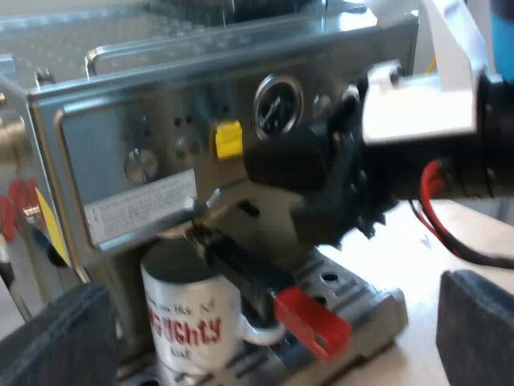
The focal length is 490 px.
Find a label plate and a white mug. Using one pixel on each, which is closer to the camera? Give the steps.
Label plate: at (140, 207), depth ≈ 28.5 cm
White mug: at (192, 322), depth ≈ 39.3 cm
Compare the depths: 28.5 < 39.3
Closer to the camera: label plate
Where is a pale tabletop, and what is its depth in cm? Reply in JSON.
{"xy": [418, 266], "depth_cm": 63.8}
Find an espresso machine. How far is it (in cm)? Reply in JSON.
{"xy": [120, 113], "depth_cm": 25.6}
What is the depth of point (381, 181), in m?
0.259
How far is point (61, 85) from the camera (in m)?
0.236
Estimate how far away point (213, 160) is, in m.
0.310
